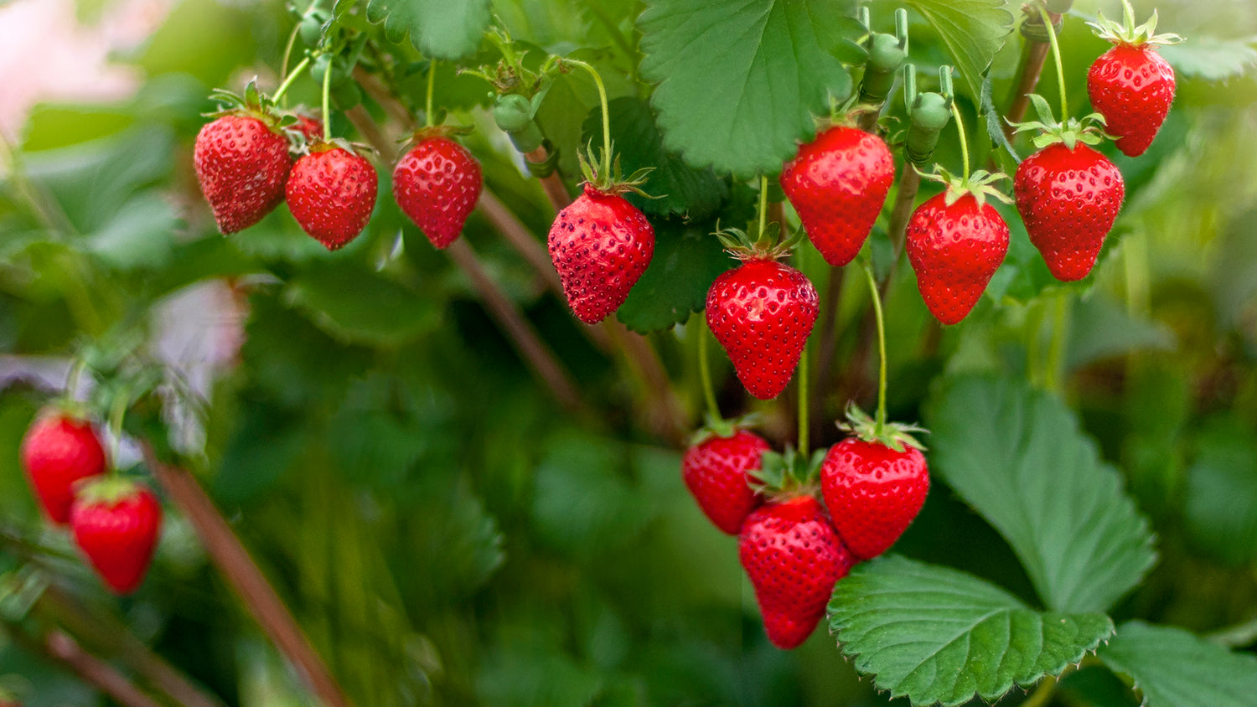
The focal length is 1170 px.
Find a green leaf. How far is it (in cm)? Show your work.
Position in the image: (1041, 488)
Edges: (948, 380), (1126, 589)
Span in the image = sqrt((1126 - 948)**2 + (589 - 380)**2) = 275 px
Physical span ~ 8.2 cm
Depth = focal length * physical span / span in the image = 1170 * 8.2 / 275 = 34.9 cm
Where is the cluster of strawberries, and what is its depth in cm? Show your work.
Position in the image: (327, 175)
Edges: (193, 157), (478, 198)
Span in the image = sqrt((478 - 193)**2 + (198 - 157)**2) = 288 px
Physical span ~ 6.9 cm
Depth = focal length * physical span / span in the image = 1170 * 6.9 / 288 = 28.0 cm
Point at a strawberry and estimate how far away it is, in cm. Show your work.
Position in the image: (874, 483)
Edges: (866, 559), (882, 423)
Span in the image = sqrt((882 - 866)**2 + (559 - 423)**2) = 137 px
Physical span ~ 3.3 cm
Depth = focal length * physical span / span in the image = 1170 * 3.3 / 137 = 28.2 cm
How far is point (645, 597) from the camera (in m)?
0.44
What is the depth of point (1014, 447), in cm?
35.0
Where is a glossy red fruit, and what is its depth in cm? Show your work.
Position in the image: (792, 566)
Edges: (791, 498), (794, 647)
Span in the image = sqrt((794 - 791)**2 + (647 - 498)**2) = 149 px
Physical span ~ 3.7 cm
Depth = focal length * physical span / span in the image = 1170 * 3.7 / 149 = 29.1 cm
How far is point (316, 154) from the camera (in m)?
0.28
